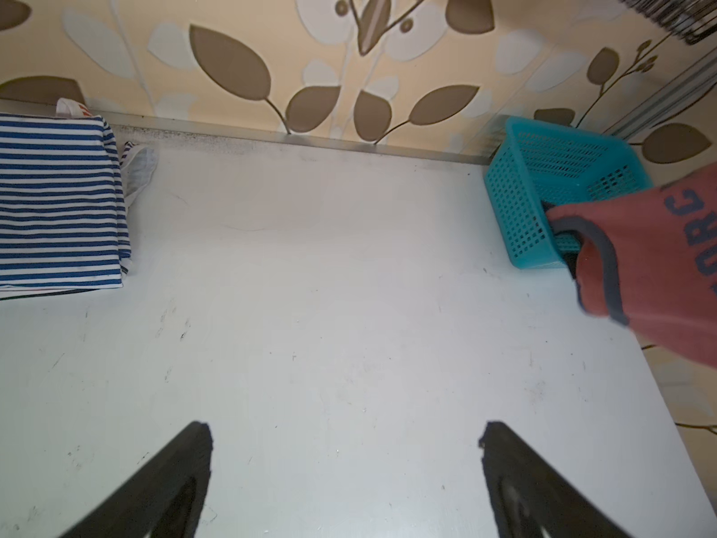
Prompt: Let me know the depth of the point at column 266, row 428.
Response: 33.2 centimeters

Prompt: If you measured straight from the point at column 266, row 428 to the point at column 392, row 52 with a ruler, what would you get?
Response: 47.8 centimeters

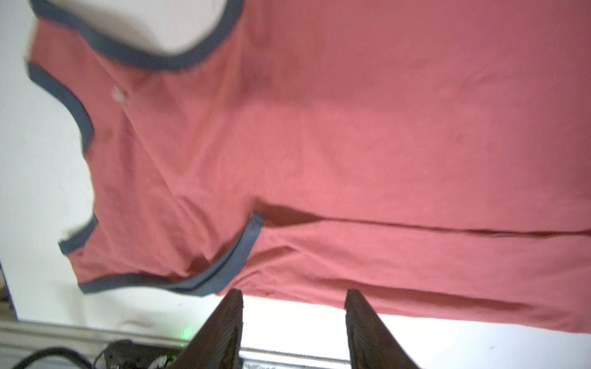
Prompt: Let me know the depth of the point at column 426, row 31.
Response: 19.3 centimeters

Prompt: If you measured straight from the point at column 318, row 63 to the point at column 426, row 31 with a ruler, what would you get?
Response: 10.3 centimeters

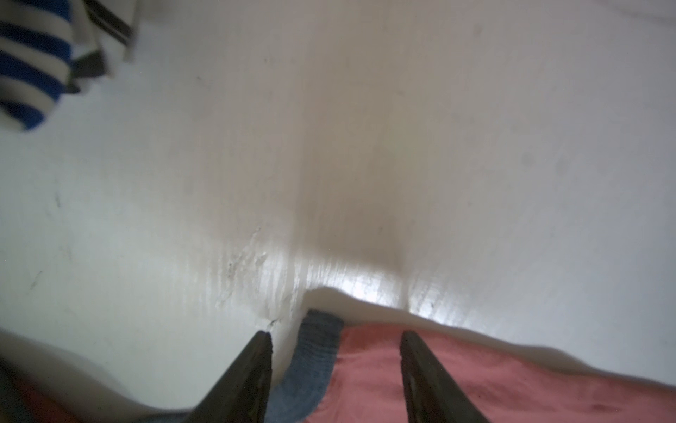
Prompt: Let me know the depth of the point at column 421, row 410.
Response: 7.8 centimeters

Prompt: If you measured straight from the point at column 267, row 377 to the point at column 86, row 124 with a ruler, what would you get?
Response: 10.8 centimeters

